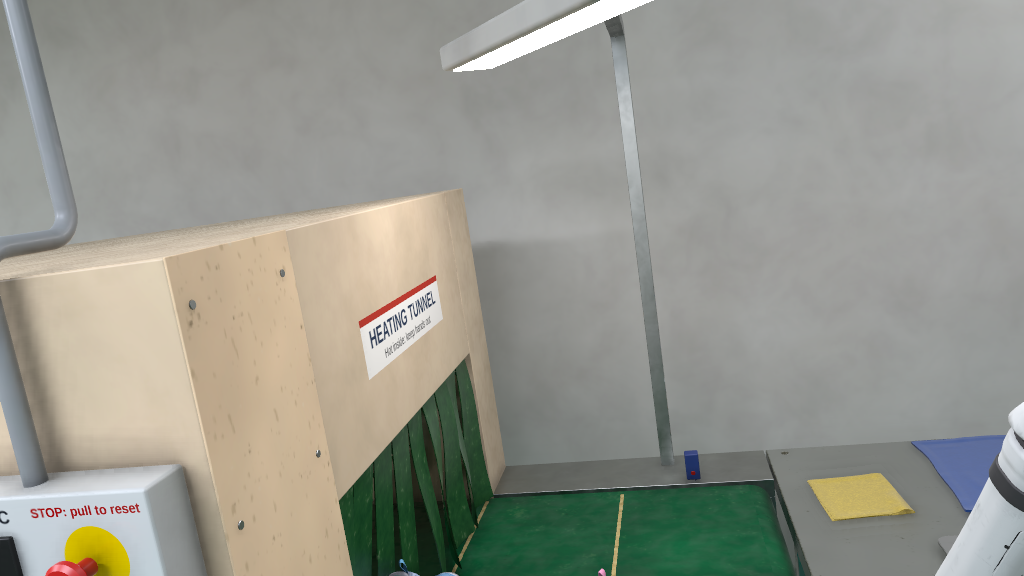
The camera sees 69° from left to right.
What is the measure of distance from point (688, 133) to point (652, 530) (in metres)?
1.064

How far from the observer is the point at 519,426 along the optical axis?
7.403ft

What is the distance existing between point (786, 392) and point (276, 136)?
1659 mm

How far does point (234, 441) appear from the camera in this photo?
0.761 metres

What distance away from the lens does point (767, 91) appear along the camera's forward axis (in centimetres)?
195.1

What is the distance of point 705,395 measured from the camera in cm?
213.3

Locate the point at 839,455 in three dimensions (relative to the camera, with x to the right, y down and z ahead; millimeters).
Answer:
(729, 373, 1655)

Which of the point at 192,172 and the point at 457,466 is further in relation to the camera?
the point at 192,172

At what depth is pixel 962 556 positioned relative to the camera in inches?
24.51

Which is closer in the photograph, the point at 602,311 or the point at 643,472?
the point at 643,472

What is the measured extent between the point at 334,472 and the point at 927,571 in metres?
0.955

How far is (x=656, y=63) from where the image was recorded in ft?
6.524

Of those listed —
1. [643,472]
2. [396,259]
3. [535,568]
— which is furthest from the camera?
[643,472]

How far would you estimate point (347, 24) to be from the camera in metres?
2.122

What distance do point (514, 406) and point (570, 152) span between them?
77.2 centimetres

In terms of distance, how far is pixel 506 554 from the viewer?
146.0 cm

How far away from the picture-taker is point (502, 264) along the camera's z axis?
2.171 metres

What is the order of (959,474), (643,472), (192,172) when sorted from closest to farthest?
1. (959,474)
2. (643,472)
3. (192,172)

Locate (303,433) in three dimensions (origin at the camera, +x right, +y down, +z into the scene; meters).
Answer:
(-0.252, 0.176, 0.900)

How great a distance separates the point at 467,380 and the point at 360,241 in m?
0.602

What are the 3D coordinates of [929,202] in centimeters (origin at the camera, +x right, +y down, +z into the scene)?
(108.3, -22.2, 192.9)

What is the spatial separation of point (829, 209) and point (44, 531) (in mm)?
1863

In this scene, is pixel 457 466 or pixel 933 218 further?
pixel 933 218
